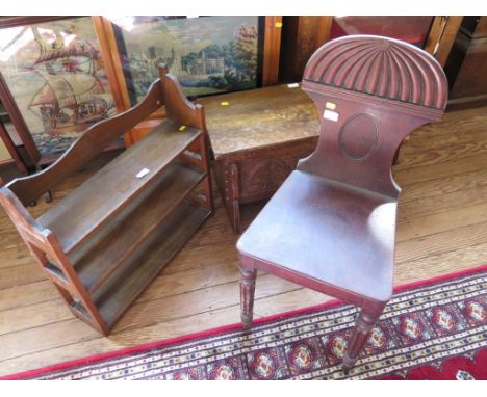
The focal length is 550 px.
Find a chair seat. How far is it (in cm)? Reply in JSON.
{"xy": [327, 235], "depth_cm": 147.2}
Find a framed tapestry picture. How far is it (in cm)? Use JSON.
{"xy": [187, 55], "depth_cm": 193.2}
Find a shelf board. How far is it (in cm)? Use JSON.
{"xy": [117, 186], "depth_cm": 159.5}
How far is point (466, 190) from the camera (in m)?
2.152
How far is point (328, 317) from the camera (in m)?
1.750
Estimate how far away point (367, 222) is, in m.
1.503
